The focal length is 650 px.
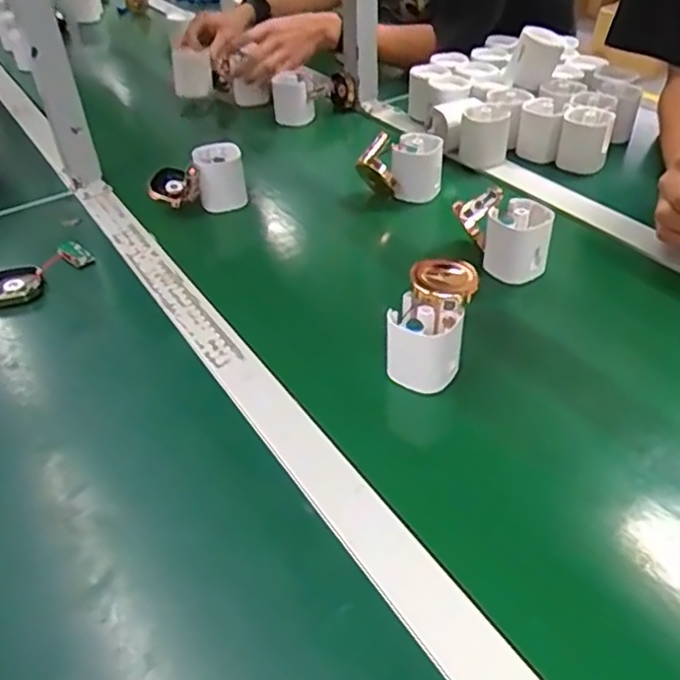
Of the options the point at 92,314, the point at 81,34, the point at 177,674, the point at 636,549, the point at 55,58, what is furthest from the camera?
the point at 81,34

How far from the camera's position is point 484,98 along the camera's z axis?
86.0cm

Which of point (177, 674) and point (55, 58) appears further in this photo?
point (55, 58)

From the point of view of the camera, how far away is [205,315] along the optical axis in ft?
1.981

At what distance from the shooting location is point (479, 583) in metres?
0.575

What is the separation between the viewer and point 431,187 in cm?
76.0

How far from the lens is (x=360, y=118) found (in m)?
1.010

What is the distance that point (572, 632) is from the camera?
56.4cm

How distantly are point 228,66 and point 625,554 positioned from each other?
86.7 centimetres

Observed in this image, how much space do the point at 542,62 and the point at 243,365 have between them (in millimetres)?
593

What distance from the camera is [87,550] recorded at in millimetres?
434

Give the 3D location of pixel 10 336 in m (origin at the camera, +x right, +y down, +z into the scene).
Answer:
(-0.312, -0.003, 0.616)

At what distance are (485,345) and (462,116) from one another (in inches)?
13.62

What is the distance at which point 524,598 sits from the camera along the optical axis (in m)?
0.571

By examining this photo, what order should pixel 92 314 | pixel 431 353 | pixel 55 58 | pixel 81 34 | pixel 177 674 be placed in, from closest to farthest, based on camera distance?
pixel 177 674 → pixel 431 353 → pixel 92 314 → pixel 55 58 → pixel 81 34

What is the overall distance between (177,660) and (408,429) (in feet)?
0.868

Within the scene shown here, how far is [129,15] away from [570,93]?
111.6 cm

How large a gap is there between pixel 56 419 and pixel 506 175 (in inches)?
24.00

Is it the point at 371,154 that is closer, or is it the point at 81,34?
the point at 371,154

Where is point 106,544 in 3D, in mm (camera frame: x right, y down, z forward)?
(-155, 136, 433)

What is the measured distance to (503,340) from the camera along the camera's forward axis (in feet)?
2.021

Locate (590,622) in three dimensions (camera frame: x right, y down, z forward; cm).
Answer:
(21.6, 24.4, 56.1)

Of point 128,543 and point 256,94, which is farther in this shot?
point 256,94
